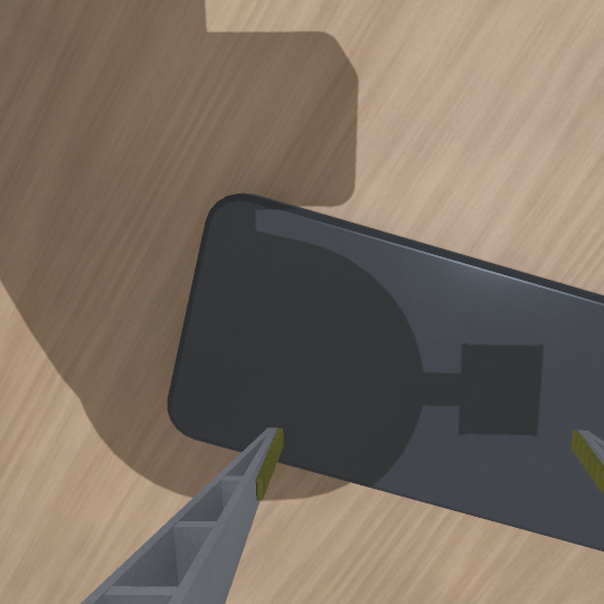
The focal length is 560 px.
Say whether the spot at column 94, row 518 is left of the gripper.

Yes.

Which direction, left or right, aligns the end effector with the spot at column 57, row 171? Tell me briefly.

Left, I think.

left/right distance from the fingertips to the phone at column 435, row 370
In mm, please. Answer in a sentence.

I'd say 4 millimetres right.

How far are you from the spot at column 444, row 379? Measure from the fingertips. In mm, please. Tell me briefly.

About 28 millimetres from the spot at column 444, row 379.

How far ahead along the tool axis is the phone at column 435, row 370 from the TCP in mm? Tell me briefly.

26 millimetres.

